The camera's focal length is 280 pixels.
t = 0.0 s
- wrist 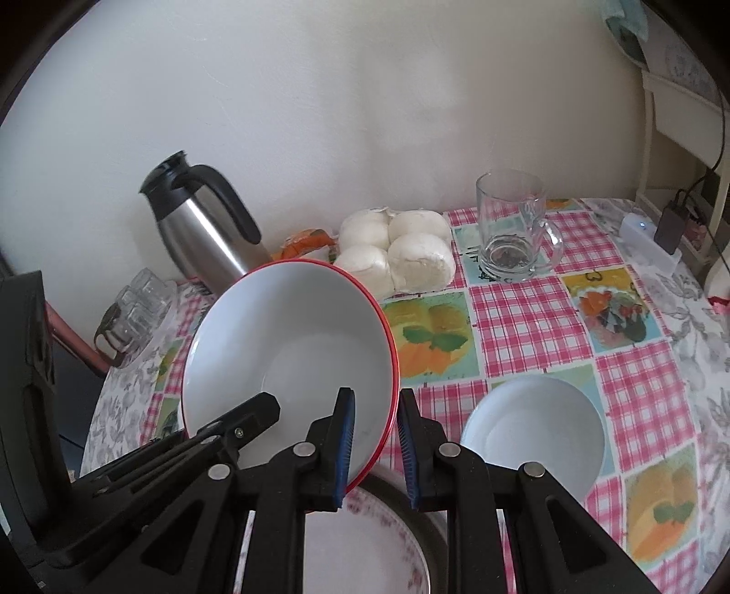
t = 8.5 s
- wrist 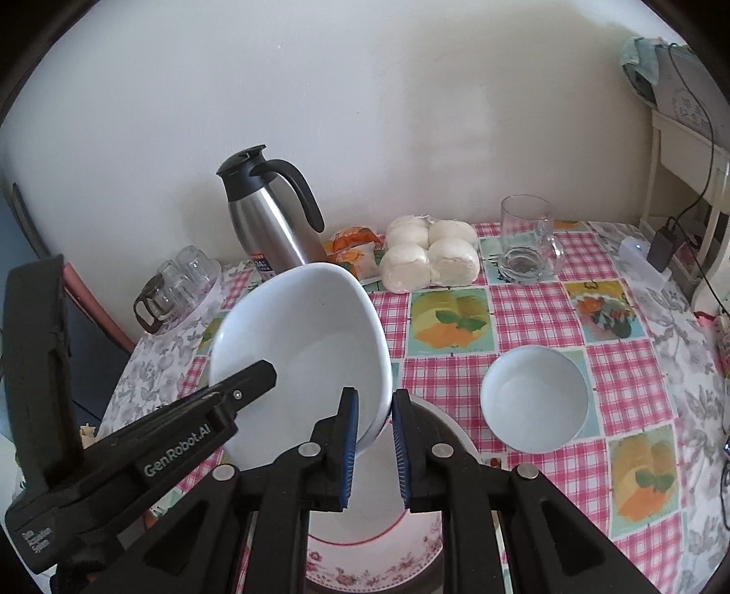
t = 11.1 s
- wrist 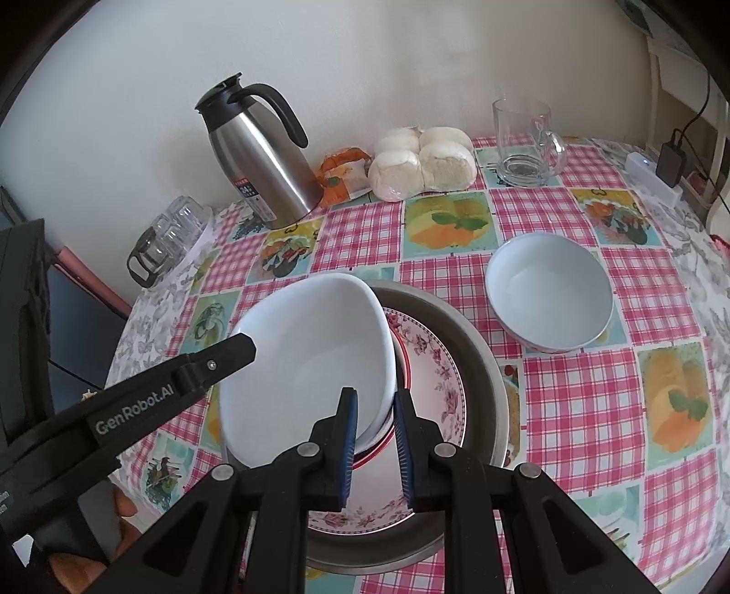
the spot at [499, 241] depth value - 0.285 m
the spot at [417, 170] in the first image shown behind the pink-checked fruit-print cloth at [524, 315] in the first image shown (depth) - 0.138 m
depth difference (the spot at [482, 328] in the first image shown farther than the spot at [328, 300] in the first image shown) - 0.138 m
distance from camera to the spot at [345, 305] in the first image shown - 0.141 m
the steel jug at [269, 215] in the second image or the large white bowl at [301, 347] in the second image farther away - the steel jug
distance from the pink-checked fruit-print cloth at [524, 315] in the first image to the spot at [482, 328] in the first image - 0.053 m
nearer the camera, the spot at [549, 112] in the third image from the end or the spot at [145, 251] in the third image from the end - the spot at [549, 112] in the third image from the end
